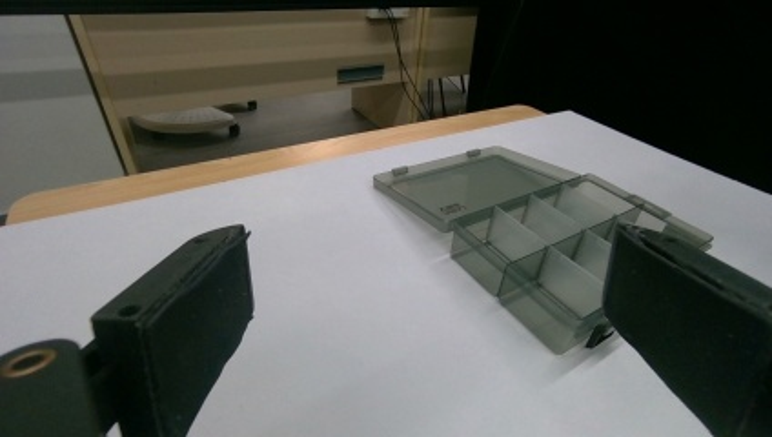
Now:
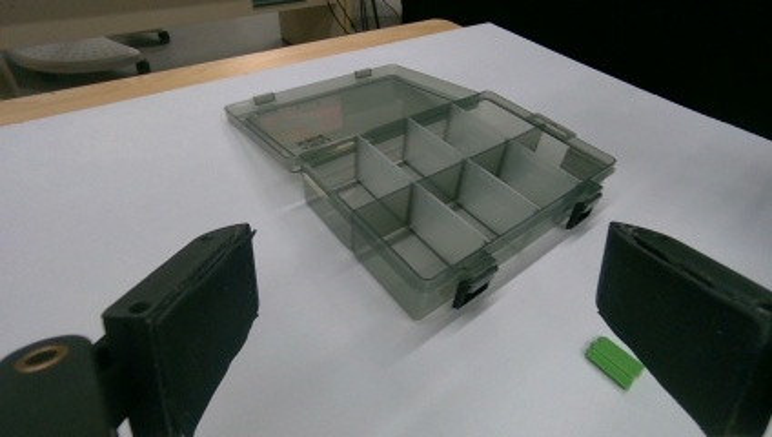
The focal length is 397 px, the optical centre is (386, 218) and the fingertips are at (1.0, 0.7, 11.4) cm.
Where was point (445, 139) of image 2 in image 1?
[563, 212]
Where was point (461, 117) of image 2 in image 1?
[570, 195]
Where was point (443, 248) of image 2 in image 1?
[571, 301]
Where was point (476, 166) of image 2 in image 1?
[594, 236]
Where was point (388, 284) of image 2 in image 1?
[532, 324]
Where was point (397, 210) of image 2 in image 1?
[529, 268]
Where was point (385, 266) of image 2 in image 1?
[533, 306]
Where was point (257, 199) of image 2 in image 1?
[411, 251]
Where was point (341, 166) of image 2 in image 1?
[478, 229]
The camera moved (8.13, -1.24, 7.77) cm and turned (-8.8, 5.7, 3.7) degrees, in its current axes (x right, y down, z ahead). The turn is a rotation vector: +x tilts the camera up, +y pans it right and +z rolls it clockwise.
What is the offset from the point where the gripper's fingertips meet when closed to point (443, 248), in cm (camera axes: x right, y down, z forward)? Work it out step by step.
In image 1: (571, 301)
Lens distortion: small
Corrected for the turn = (571, 301) rotated by (8.8, -5.7, -3.7) degrees = (525, 227)
Shift in x = 525 - 443 = 82 px
Pixels from centre = 525 - 386 = 139 px
Depth = (focal length * move right - pixels from centre * move ahead) / shift = (397 * 8.13 - 139 * 7.77) / 82 = (3227.61 - 1080.03) / 82 = 2147.58 / 82 = 26.2 cm
Right of the camera = (x - centre x) * depth / focal length = (443 - 386) * 26.2 / 397 = 3.8 cm
Down from the camera = (y - centre y) * depth / focal length = (248 - 218) * 26.2 / 397 = 2.0 cm
From the fingertips = (right, down, depth) - fingertips = (3.8, 2.0, 26.2) - (1.0, 0.7, 11.4) = (2.8, 1.3, 14.8) cm
Between the fingers? no
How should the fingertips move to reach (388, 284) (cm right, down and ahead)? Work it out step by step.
In image 1: (532, 324)
Lens distortion: small
Corrected for the turn = (532, 324) rotated by (8.8, -5.7, -3.7) degrees = (490, 251)
Shift in x = 490 - 388 = 102 px
Pixels from centre = 490 - 386 = 104 px
Depth = (focal length * move right - pixels from centre * move ahead) / shift = (397 * 8.13 - 104 * 7.77) / 102 = (3227.61 - 808.08) / 102 = 2419.53 / 102 = 23.7 cm
Right of the camera = (x - centre x) * depth / focal length = (388 - 386) * 23.7 / 397 = 0.1 cm
Down from the camera = (y - centre y) * depth / focal length = (284 - 218) * 23.7 / 397 = 3.9 cm
From the fingertips = (right, down, depth) - fingertips = (0.1, 3.9, 23.7) - (1.0, 0.7, 11.4) = (-0.9, 3.2, 12.3) cm
Between the fingers? no
